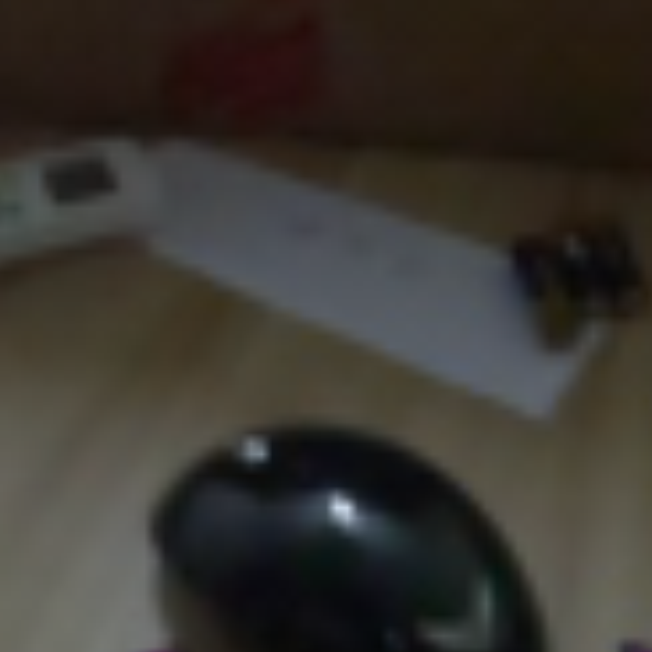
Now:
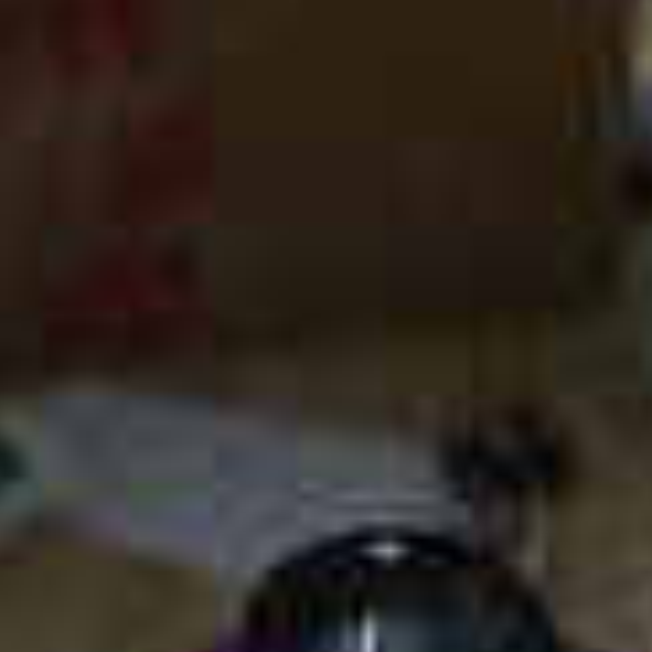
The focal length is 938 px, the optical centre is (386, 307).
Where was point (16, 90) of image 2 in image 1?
out of view
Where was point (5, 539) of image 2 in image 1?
[77, 242]
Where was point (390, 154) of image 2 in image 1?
out of view
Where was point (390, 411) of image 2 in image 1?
[474, 215]
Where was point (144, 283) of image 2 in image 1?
[269, 55]
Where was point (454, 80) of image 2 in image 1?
out of view
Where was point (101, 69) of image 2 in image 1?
out of view
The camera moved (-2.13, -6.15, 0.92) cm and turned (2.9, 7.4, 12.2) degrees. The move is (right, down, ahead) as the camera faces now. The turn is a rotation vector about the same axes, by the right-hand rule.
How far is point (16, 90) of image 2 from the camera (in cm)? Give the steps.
Same point in image 1: out of view, so can't triangulate
Estimated depth ~ 32.6 cm
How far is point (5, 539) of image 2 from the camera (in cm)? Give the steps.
Same point in image 1: (77, 242)
Lens distortion: too large to triangulate
Estimated depth ~ 31.9 cm
